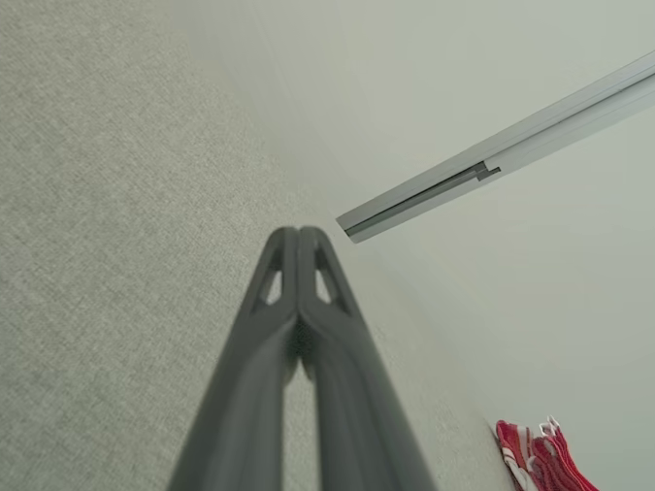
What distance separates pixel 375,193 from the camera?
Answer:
75.6cm
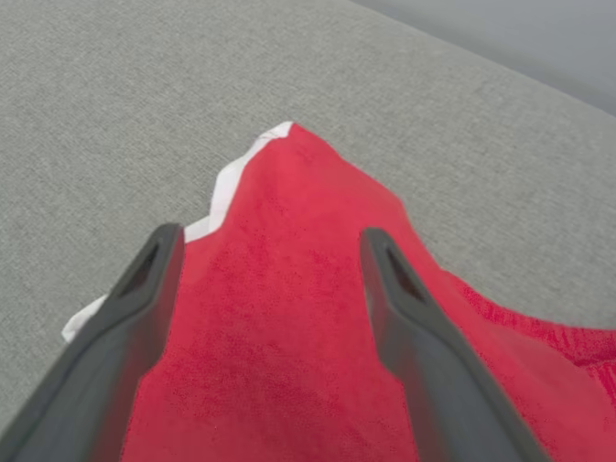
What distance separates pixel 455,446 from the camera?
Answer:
6.3cm
